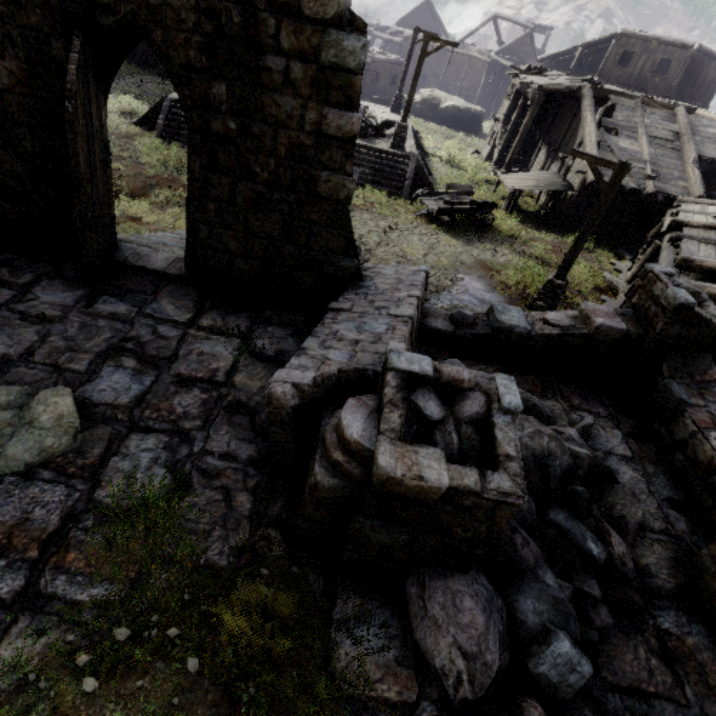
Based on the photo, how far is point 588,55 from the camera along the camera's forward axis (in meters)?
37.8

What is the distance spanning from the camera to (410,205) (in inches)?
805

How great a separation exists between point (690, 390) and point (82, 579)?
918 centimetres

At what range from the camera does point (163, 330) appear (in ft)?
24.1

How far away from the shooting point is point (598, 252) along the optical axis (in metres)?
21.2

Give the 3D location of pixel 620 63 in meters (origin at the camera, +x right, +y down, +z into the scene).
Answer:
(20.70, -23.51, 37.08)

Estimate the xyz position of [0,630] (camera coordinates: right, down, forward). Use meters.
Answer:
(-3.12, 2.36, 3.85)

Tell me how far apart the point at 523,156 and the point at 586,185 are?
1025cm

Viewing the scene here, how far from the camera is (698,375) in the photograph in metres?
8.35

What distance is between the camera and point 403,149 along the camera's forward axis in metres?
21.6

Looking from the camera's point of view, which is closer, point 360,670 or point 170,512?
point 360,670

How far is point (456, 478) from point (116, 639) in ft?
10.7

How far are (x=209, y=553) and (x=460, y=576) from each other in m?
2.62

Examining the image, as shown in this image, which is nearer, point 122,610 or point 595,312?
point 122,610

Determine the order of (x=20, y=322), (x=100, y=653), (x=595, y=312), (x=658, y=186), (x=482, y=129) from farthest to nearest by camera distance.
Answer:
(x=482, y=129)
(x=658, y=186)
(x=595, y=312)
(x=20, y=322)
(x=100, y=653)

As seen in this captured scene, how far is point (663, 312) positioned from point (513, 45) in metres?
46.5

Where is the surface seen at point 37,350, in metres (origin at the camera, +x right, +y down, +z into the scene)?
(-4.67, -0.12, 6.29)

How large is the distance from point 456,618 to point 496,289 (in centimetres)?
1281

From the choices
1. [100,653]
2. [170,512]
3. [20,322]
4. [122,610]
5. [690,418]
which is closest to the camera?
[100,653]

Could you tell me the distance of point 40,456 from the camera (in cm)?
504

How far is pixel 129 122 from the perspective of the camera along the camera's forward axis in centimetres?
2087

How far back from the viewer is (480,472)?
4.22 m

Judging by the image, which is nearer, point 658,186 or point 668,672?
point 668,672
